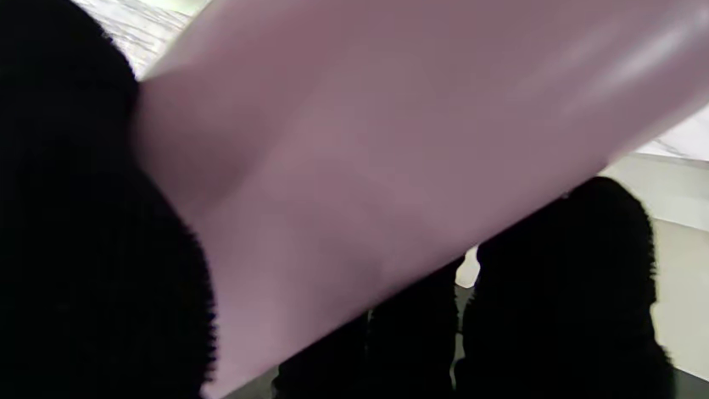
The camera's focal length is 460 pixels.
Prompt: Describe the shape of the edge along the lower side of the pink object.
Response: It is a mostly straight edge running diagonally.

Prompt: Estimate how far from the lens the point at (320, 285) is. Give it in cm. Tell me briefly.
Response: The point at (320, 285) sits about 9.1 cm away.

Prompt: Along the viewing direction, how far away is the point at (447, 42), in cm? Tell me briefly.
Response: Around 7.1 cm.

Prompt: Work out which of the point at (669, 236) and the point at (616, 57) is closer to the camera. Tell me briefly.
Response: Closer: the point at (616, 57)

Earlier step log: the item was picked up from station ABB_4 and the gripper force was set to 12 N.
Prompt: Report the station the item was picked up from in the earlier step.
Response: The item was picked up from station ABB_4.

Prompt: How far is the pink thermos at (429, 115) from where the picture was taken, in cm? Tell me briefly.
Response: Maybe 7.5 cm.

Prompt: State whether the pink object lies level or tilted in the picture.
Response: It is tilted, sloping up toward the right.

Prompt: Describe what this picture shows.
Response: A smooth, glossy pink object fills much of a close-up view, with dark fuzzy-edged shapes in front of it and below it and a pale marbled surface partly visible behind.

